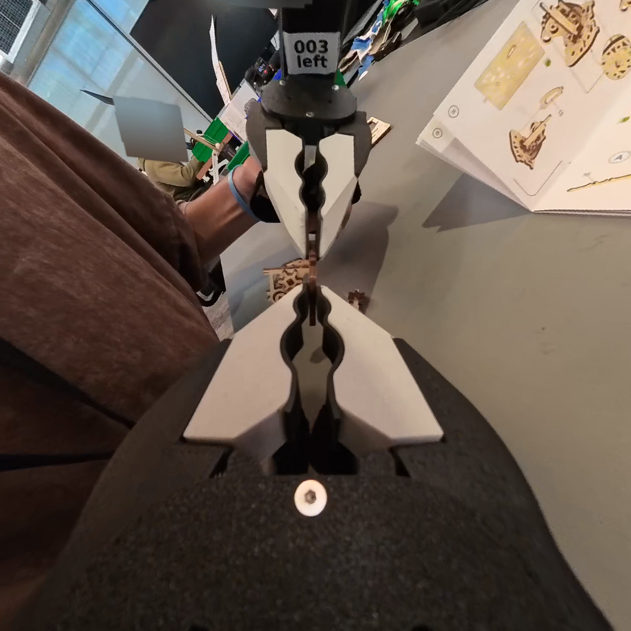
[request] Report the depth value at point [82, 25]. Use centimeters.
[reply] 336.5 centimeters.
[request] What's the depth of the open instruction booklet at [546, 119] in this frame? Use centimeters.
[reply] 16.2 centimeters.
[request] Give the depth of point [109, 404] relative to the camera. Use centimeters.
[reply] 18.4 centimeters.
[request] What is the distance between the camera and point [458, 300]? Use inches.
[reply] 7.0 inches.
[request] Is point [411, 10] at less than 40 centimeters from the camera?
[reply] No.
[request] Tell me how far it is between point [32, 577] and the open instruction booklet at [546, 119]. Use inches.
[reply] 15.6 inches.
